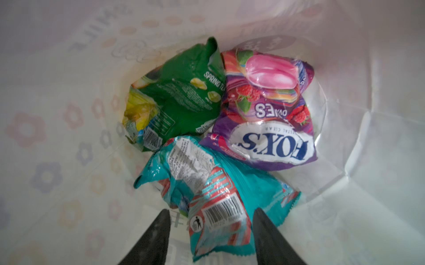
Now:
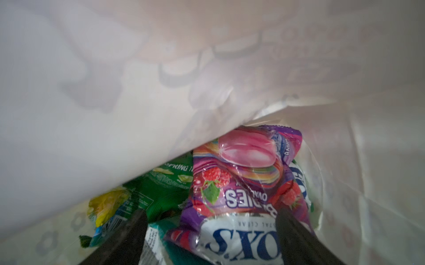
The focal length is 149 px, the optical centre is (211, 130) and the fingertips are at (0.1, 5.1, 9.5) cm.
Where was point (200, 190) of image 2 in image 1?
[235, 102]
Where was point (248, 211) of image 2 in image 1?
[274, 119]
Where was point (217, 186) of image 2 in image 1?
[248, 100]
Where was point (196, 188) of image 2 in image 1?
[232, 101]
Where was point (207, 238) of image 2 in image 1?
[238, 140]
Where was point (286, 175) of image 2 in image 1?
[299, 101]
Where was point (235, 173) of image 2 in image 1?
[261, 93]
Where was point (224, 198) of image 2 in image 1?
[254, 110]
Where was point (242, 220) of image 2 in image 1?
[269, 125]
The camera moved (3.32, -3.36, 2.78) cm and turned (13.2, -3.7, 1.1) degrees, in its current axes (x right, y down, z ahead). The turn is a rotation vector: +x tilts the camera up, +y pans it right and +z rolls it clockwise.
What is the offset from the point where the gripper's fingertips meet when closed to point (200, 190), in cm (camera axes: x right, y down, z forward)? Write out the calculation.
Same point in image 1: (235, 102)
Lens distortion: small, but non-square pixels can throw off triangulation
Depth: about 11.5 cm
Right of the camera: about -0.8 cm
Down from the camera: about 4.3 cm
Offset = (right, down, depth) - fingertips = (-0.8, 4.3, 11.5) - (0.1, 5.1, 9.5) = (-0.9, -0.8, 2.0) cm
Is that point where the fingertips would close? no
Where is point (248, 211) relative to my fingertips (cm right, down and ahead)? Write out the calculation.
Same point in image 1: (274, 119)
Lens distortion: small, but non-square pixels can throw off triangulation
Depth: about 10.9 cm
Right of the camera: about 2.8 cm
Down from the camera: about 5.5 cm
Offset = (right, down, depth) - fingertips = (2.8, 5.5, 10.9) - (0.1, 5.1, 9.5) = (2.7, 0.4, 1.4) cm
Is that point where the fingertips would close? maybe
